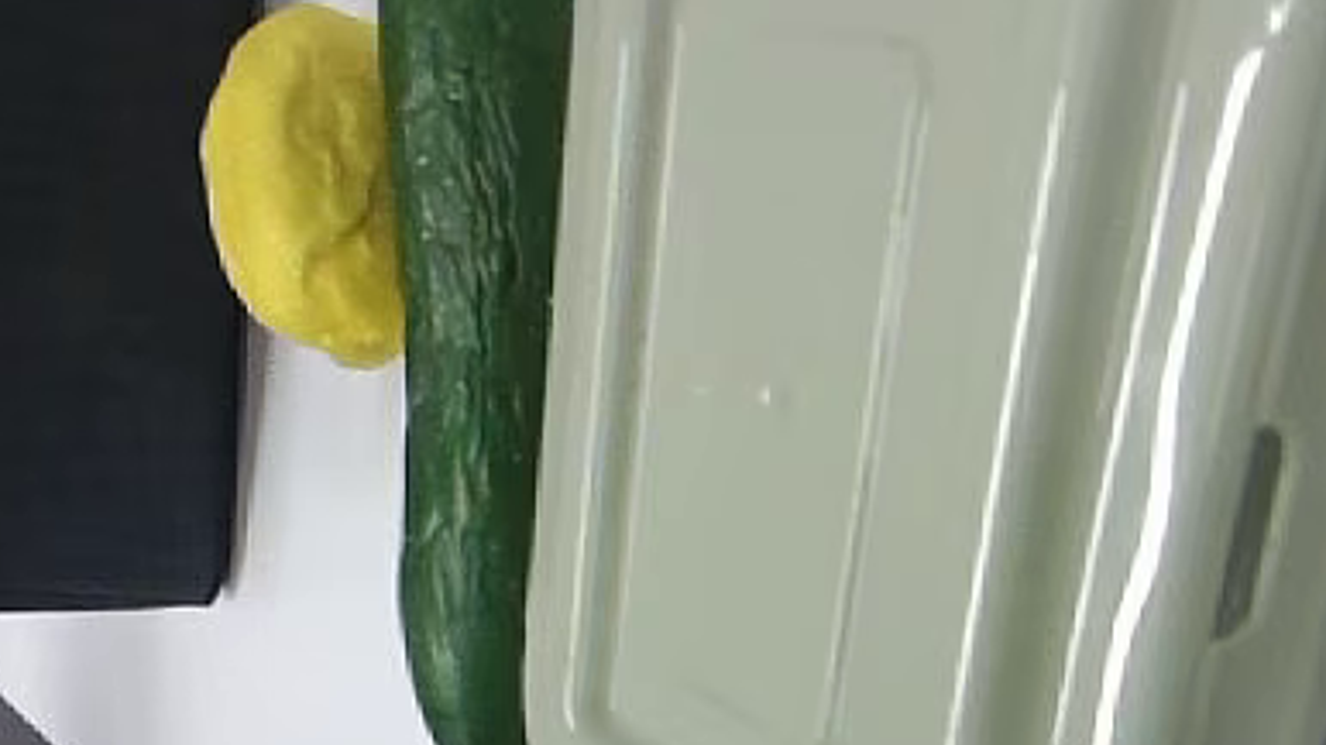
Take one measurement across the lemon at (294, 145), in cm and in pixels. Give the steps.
Real size ≈ 6.3 cm
Edge pixels: (282, 10), (312, 345)
Size in the image = √((312 − 282)² + (345 − 10)²) = 336 px
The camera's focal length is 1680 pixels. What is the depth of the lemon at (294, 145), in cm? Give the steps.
Depth = focal length × real size ÷ size in the image = 1680 × 6.3 ÷ 336 = 31.5 cm
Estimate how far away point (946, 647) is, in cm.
15.6
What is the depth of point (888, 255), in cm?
15.8
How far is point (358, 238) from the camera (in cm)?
31.2
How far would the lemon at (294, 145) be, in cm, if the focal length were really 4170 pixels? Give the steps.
Depth = focal length × real size ÷ size in the image = 4170 × 6.3 ÷ 336 = 78.2 cm
